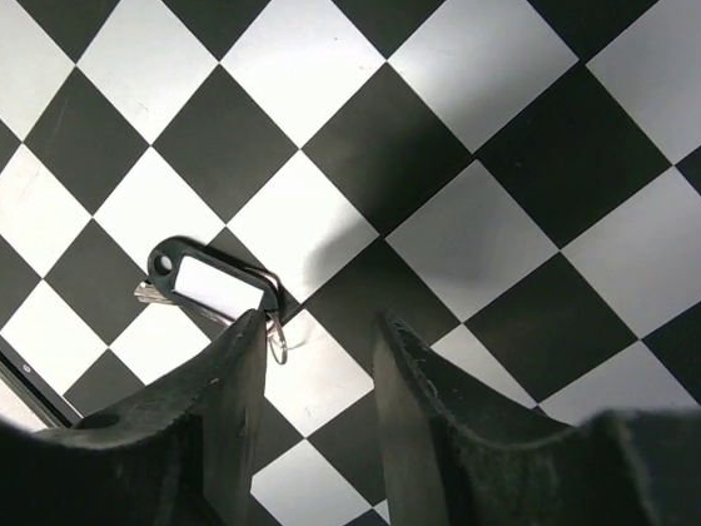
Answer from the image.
(1) Guess how far the spot at [105, 139] is from the lens. Use centimeters.
Solution: 17 centimetres.
(2) How much distance separates the camera from the spot at [302, 51] (centimeters)?
Solution: 15 centimetres.
(3) From the camera, how far is the spot at [213, 75] (centimeters)?
Solution: 16 centimetres.
(4) Is the spot at [100, 271] nearer to the camera than the spot at [324, 119], or the other way round?
Solution: The spot at [324, 119].
